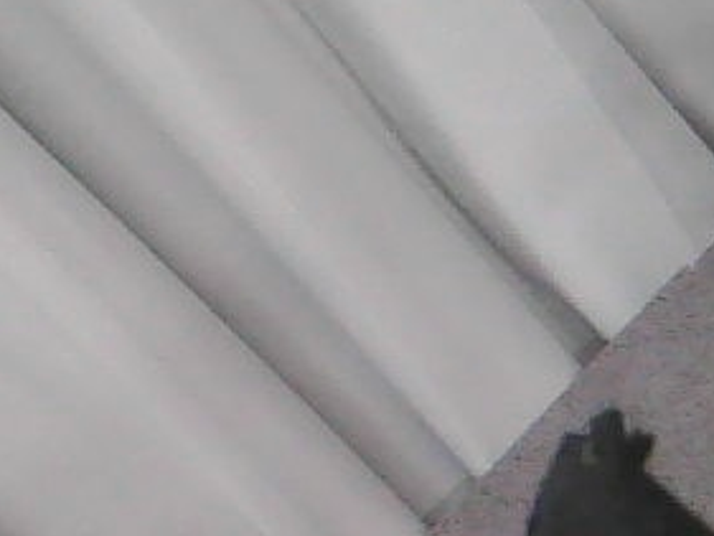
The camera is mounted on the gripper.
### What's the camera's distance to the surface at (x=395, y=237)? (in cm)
67.5 centimeters

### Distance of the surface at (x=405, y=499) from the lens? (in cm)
75.7 centimeters

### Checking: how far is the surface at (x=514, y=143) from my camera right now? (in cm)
70.1 centimeters

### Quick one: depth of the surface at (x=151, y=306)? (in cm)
60.9 centimeters

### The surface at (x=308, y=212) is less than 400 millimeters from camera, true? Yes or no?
No

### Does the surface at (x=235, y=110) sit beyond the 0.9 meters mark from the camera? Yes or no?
No

